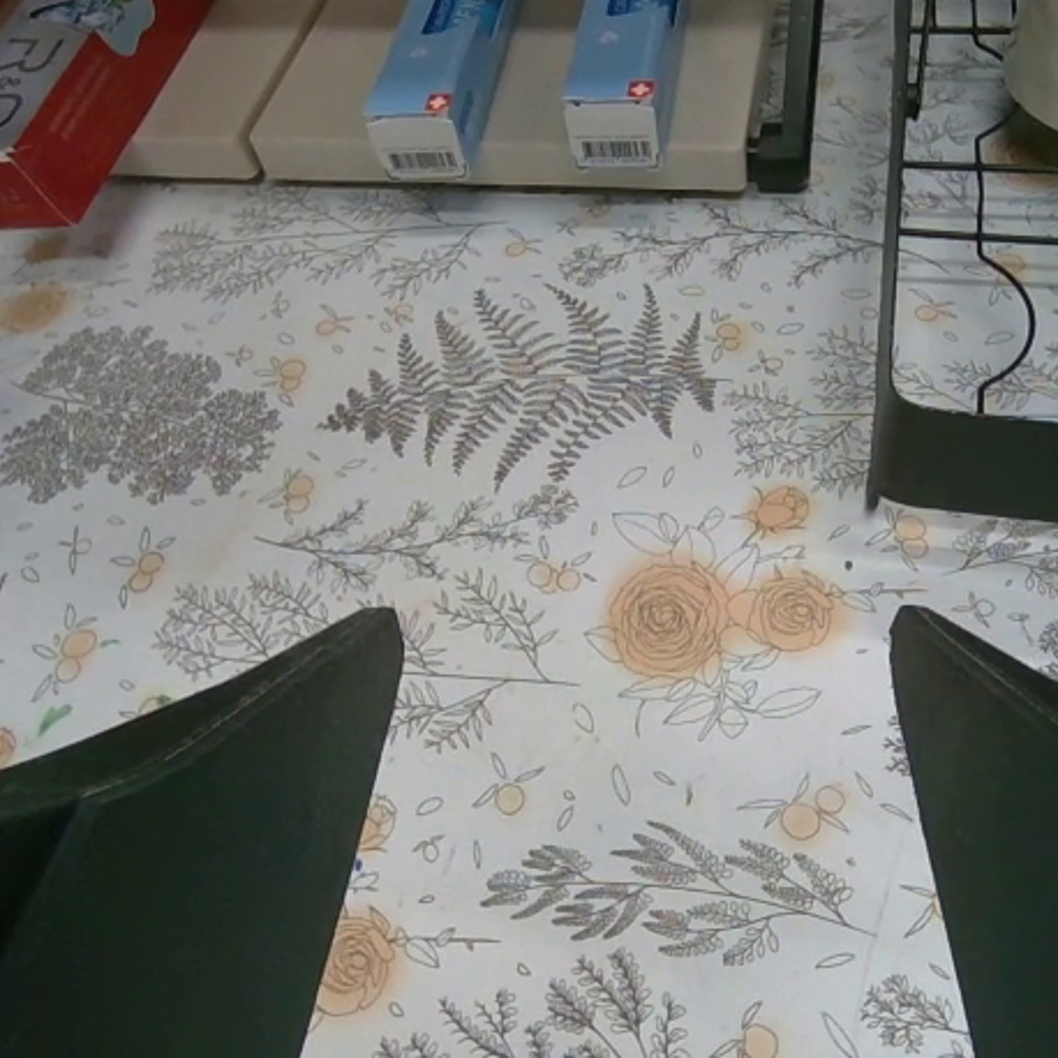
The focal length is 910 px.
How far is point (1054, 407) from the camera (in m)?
0.330
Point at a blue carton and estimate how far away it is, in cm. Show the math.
Position in the image: (430, 98)
Endpoints: (393, 44), (497, 75)
Apparent size = √((497 − 393)² + (75 − 44)²) = 109 px
Physical size ≈ 4.5 cm
Depth = focal length × physical size ÷ apparent size = 910 × 4.5 ÷ 109 = 37.6 cm
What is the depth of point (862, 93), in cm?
42.5
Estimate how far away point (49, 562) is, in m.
0.343
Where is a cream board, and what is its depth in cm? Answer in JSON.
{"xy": [313, 132], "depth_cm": 40.9}
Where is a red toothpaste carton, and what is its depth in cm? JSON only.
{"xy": [19, 155], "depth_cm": 36.2}
